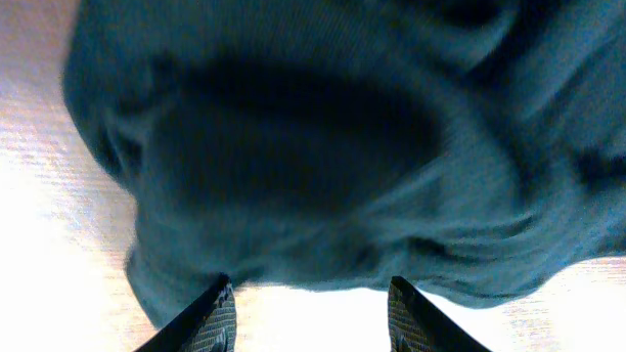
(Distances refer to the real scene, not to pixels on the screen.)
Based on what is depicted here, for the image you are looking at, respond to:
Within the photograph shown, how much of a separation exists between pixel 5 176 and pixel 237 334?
91 millimetres

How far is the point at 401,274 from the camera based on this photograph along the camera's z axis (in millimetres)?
133

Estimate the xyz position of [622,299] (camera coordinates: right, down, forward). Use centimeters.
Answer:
(19.1, 7.6, 20.2)

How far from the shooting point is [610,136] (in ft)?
0.445

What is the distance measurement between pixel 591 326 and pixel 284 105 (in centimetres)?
24.4

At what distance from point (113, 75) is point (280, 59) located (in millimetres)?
43

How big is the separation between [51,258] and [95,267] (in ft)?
0.038

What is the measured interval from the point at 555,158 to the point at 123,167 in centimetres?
15.7

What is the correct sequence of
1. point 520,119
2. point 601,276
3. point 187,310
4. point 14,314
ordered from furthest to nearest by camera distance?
1. point 601,276
2. point 520,119
3. point 14,314
4. point 187,310

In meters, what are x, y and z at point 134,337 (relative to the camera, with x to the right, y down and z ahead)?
(-0.063, 0.057, 0.116)

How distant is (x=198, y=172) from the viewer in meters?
0.093

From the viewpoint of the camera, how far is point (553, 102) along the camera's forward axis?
0.406 feet

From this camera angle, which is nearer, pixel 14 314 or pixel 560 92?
pixel 14 314

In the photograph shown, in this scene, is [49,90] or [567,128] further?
[567,128]

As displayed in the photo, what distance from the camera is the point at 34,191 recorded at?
89mm

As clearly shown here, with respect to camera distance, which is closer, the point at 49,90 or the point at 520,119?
the point at 49,90

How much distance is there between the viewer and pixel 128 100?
0.087 meters

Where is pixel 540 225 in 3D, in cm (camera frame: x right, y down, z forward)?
(9.6, 2.1, 13.8)

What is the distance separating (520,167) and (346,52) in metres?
0.083

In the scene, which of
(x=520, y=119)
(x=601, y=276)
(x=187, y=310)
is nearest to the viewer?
(x=187, y=310)

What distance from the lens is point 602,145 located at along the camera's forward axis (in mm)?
137

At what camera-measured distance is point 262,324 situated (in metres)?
0.130

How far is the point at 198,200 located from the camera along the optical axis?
3.71 inches
